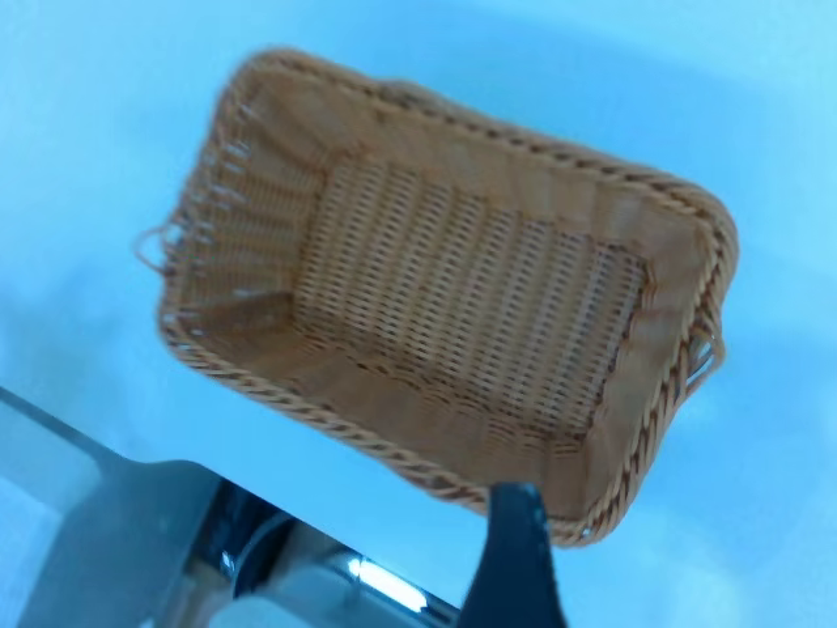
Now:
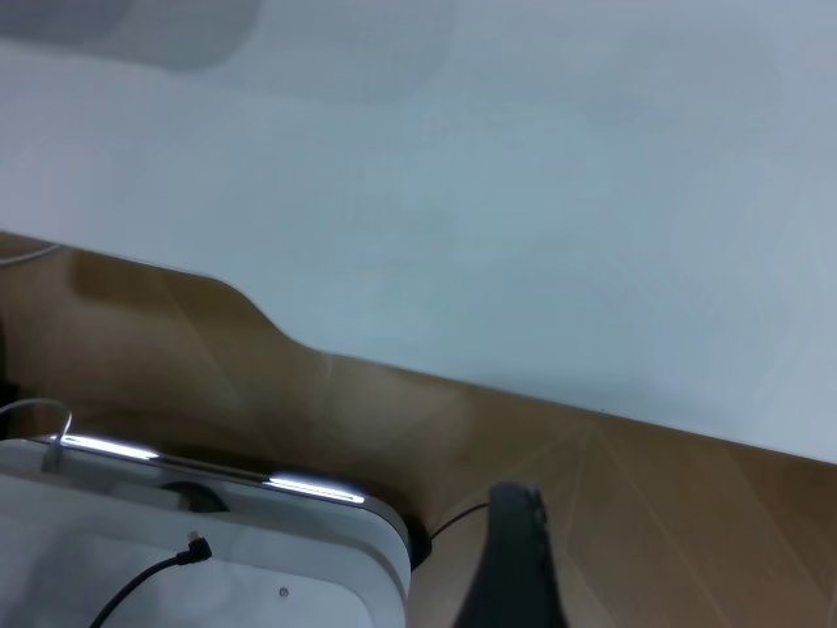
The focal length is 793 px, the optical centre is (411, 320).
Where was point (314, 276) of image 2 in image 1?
out of view
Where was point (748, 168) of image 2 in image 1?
out of view
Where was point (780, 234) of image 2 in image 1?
out of view
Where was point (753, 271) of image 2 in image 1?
out of view
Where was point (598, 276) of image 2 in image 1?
out of view
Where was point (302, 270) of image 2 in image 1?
out of view
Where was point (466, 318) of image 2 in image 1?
out of view
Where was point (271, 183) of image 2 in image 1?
out of view
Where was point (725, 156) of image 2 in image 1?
out of view
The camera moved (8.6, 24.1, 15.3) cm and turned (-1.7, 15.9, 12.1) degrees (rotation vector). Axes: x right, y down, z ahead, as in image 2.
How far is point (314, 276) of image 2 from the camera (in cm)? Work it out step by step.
Match in image 1: out of view, so can't triangulate
Depth by eye: about 39.6 cm
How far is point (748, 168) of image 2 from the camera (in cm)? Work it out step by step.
Match in image 1: out of view, so can't triangulate
Depth by eye: about 38.9 cm
